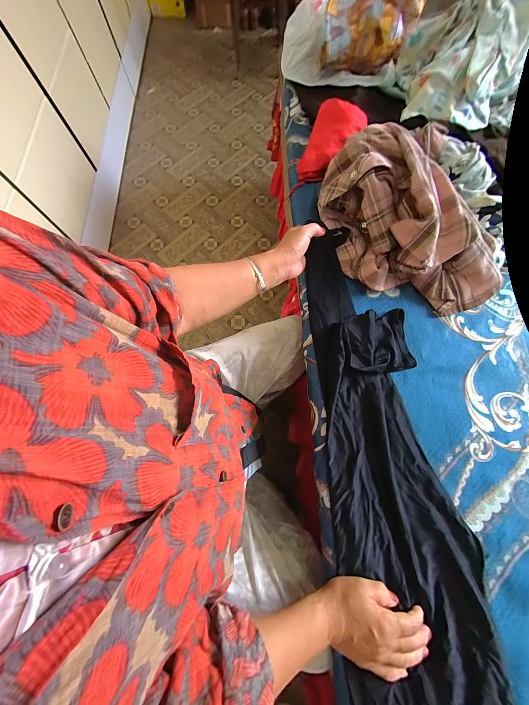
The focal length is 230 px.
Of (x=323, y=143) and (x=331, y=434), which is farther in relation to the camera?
(x=323, y=143)

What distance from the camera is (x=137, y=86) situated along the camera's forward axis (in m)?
1.399

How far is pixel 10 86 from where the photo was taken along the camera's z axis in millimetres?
569

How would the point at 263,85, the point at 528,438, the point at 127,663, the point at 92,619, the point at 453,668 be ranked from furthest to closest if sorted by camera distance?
the point at 263,85
the point at 528,438
the point at 453,668
the point at 127,663
the point at 92,619

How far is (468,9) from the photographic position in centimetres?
45.5

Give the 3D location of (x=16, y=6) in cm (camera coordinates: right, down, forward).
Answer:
(-65.4, -91.0, 61.6)

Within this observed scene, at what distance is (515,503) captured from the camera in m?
0.364

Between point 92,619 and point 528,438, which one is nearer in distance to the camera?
point 92,619

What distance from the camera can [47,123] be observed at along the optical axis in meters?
0.846

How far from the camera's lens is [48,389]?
14.0 centimetres

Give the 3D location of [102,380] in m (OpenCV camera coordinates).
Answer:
(-0.118, 0.020, 0.170)

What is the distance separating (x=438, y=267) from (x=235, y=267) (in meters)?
0.371

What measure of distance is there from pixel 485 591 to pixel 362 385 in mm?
323

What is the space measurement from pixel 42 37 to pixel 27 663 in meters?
1.303

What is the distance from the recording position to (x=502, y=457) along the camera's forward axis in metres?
0.379

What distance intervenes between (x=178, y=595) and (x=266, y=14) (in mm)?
2299

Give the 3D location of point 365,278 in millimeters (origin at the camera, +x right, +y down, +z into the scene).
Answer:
(189, -139, 437)

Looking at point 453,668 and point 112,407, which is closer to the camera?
point 112,407

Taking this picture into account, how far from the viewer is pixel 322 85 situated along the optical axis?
0.564 m

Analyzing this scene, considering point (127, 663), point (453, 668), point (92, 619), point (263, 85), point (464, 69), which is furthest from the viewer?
point (263, 85)

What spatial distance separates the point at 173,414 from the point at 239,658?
267 millimetres

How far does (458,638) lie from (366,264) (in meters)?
0.565

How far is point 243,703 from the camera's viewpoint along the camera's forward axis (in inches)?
8.77
